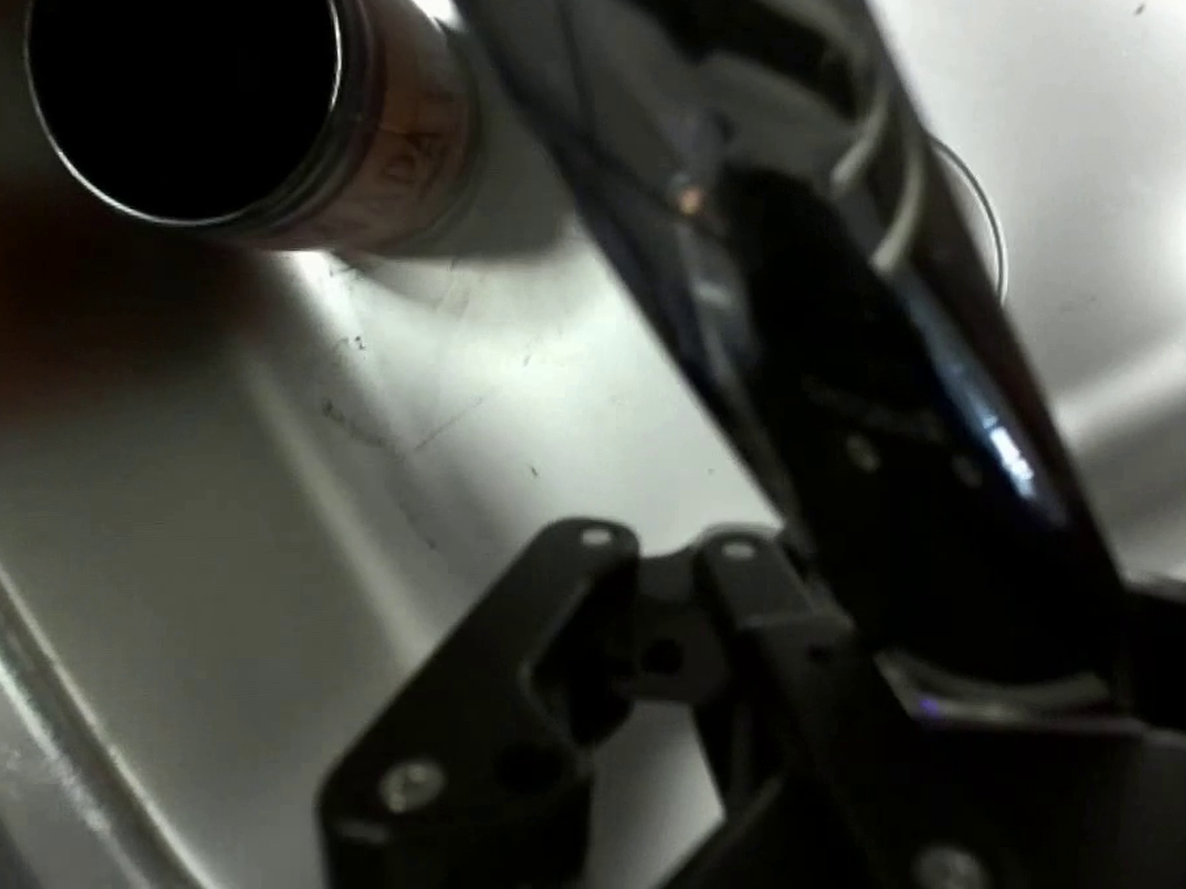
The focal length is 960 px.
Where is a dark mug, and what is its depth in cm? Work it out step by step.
Pixel: (255, 89)
Opposite edges: (32, 96), (472, 96)
Apparent size = 472 − 32 = 440 px
Real size ≈ 12.9 cm
Distance from the camera = focal length × real size ÷ apparent size = 960 × 12.9 ÷ 440 = 28.1 cm
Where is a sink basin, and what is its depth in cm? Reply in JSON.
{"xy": [180, 536], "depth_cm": 29.6}
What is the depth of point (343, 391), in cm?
37.0
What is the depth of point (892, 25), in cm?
34.5
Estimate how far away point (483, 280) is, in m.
0.370
